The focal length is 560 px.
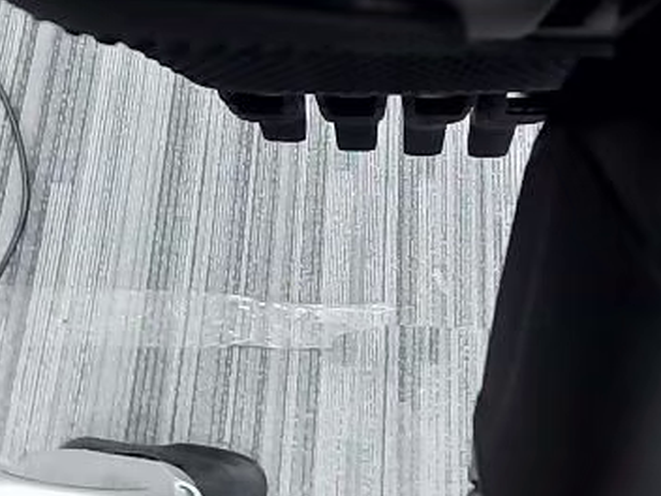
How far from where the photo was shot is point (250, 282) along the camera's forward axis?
0.61 metres

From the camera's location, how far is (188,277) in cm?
60.8

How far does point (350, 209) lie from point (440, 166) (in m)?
0.13

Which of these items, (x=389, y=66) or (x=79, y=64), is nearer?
(x=389, y=66)

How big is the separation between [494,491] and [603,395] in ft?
0.07

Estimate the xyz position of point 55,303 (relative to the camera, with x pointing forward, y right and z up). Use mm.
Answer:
(593, -270, -53)

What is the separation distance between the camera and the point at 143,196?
0.62 m

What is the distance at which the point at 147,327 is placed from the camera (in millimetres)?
594

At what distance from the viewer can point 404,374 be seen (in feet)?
2.01

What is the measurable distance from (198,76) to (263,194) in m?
0.56

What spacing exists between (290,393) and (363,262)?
15.8cm

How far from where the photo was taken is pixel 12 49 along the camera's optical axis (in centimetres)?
64.4

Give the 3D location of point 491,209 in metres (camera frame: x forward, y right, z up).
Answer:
(0.665, 0.196, 0.046)

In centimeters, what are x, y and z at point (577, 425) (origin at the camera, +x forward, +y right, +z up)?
(4.9, 2.2, -1.6)

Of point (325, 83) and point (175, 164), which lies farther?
point (175, 164)

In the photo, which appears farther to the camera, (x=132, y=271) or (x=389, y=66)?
(x=132, y=271)

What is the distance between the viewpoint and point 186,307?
602mm

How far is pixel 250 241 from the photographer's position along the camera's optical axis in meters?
0.62

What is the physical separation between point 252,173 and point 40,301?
0.24m

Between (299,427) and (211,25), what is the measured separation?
57.9 cm

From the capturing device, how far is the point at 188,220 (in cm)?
62.0
